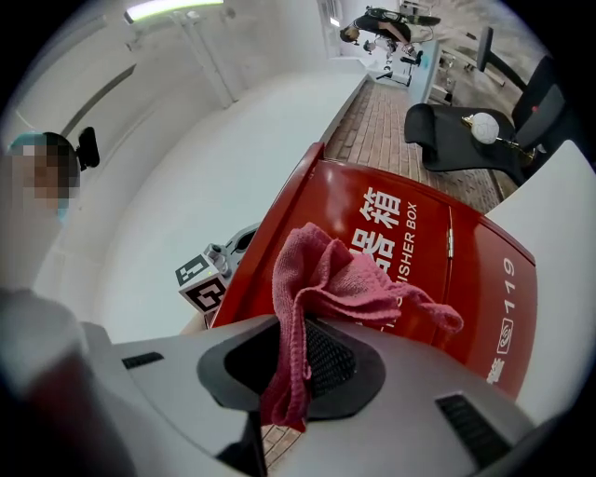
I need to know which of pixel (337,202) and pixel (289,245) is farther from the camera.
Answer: Pixel (337,202).
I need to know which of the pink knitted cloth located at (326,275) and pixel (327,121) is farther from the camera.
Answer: Pixel (327,121).
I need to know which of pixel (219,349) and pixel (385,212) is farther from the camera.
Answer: Pixel (385,212).
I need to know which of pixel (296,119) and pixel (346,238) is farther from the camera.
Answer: Pixel (296,119).
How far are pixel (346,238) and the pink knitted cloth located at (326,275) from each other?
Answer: My estimate is 4.9 cm.
